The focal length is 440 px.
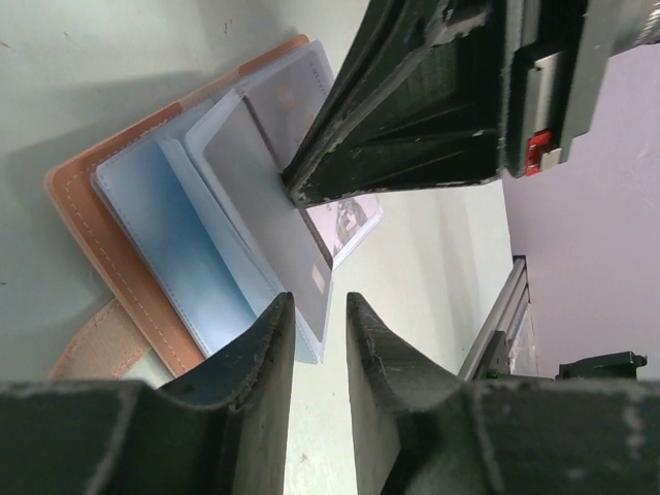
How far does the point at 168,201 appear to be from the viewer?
0.462 ft

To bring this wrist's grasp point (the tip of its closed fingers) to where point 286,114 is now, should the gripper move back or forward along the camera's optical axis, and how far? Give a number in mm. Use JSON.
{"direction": "forward", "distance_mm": 35}

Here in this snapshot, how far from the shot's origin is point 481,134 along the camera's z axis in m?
0.162

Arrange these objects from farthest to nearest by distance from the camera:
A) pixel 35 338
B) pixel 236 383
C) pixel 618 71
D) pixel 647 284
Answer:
pixel 647 284 → pixel 618 71 → pixel 35 338 → pixel 236 383

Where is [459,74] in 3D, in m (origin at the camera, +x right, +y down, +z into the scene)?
(0.043, -0.057, 0.146)

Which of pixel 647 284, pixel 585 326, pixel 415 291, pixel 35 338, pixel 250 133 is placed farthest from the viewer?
pixel 585 326

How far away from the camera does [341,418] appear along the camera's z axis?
0.241m

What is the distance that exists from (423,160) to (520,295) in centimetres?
53.7

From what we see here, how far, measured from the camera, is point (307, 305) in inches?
6.54

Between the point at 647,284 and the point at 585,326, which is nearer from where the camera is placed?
the point at 647,284

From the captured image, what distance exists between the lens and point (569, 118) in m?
0.141

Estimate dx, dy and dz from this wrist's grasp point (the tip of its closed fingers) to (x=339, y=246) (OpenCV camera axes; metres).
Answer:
(0.008, -0.018, 0.064)

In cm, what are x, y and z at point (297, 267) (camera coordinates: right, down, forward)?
(-1.2, 0.8, 16.7)

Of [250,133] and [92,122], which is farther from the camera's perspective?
[250,133]

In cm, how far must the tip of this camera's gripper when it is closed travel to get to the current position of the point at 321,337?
2.7

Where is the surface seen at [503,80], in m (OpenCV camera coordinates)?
(0.053, -0.051, 0.135)

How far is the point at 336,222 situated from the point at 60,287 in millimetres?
120

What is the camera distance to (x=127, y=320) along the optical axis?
140 mm

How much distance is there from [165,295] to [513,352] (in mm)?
532

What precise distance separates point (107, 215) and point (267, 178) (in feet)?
0.187

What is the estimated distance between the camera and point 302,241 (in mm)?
178

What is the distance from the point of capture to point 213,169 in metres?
0.131

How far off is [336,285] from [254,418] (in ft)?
0.594

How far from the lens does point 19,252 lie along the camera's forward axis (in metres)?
0.116

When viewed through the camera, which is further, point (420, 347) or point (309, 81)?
point (420, 347)

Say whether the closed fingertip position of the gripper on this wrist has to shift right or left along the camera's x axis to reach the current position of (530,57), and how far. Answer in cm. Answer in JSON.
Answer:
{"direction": "right", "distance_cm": 6.0}

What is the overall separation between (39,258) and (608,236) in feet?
2.271
